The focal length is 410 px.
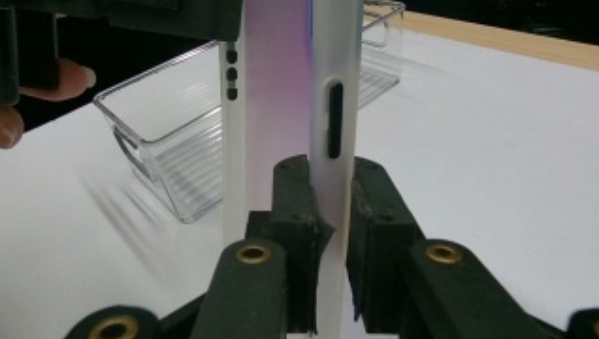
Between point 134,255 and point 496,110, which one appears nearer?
point 134,255

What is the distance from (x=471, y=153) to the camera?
12.05 inches

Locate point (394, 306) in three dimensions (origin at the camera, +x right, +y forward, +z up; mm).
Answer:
(18, 78, -26)

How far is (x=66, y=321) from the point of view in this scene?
0.792 ft

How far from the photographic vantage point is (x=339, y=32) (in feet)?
0.247

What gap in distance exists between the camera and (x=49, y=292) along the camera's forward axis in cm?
25.9

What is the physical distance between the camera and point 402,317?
0.250 ft

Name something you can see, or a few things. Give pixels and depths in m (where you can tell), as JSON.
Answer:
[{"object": "case", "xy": [326, 81], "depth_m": 0.079}, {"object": "tray", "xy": [176, 142]}]

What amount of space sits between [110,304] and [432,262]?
0.769 ft

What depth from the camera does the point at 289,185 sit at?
89mm

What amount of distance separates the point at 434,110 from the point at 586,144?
0.371 ft

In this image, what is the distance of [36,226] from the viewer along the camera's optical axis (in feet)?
1.014

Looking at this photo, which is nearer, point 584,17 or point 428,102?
point 428,102

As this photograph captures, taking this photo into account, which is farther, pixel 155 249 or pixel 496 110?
pixel 496 110

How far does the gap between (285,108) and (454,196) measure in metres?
0.179

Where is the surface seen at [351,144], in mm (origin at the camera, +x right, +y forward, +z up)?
(11, 84, 5)

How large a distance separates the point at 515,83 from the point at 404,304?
0.357 m

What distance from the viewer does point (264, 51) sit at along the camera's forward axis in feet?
0.460
